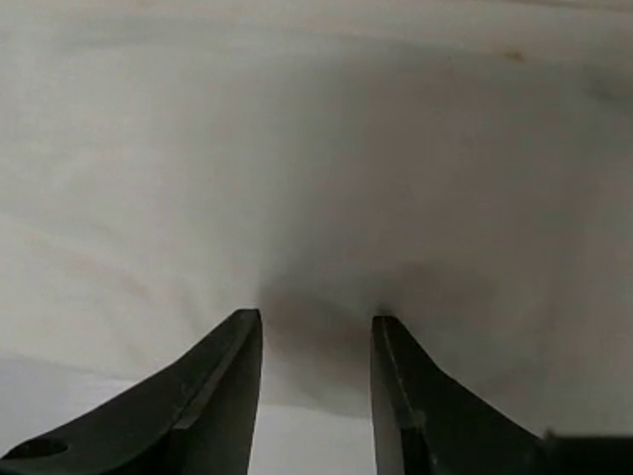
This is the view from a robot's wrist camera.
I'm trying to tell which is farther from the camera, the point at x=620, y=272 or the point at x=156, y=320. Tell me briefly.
The point at x=156, y=320 sits farther back.

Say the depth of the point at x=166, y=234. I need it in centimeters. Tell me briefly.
15.2 centimeters from the camera.

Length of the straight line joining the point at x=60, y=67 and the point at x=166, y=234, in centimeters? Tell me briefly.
It's about 4.2 centimeters.

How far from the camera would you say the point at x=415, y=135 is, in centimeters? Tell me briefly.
About 12.2 centimeters.

